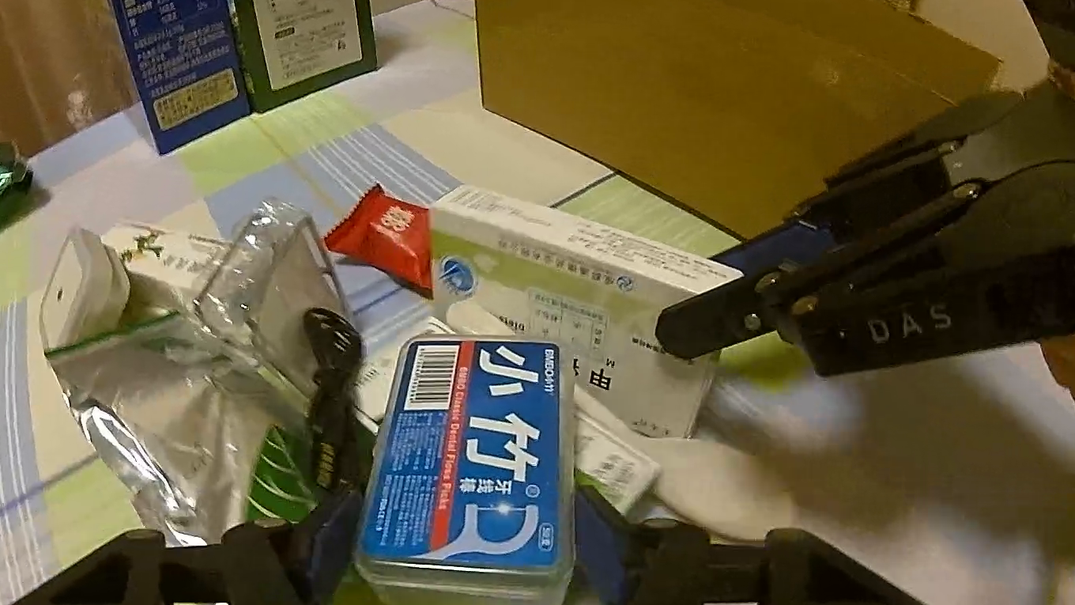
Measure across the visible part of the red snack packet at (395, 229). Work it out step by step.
Actual size ≈ 3.8 cm
Opposite edges: (376, 269), (409, 202)
Size in pixels = √((409 − 376)² + (269 − 202)²) = 75 px
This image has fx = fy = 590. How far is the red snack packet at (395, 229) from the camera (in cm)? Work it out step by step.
Depth = focal length × actual size / size in pixels = 590 × 3.8 / 75 = 29.9 cm
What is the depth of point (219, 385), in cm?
19.5
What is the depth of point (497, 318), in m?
0.219
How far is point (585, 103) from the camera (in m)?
0.339
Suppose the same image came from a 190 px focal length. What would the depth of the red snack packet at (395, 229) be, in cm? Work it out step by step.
Depth = focal length × actual size / size in pixels = 190 × 3.8 / 75 = 9.6 cm
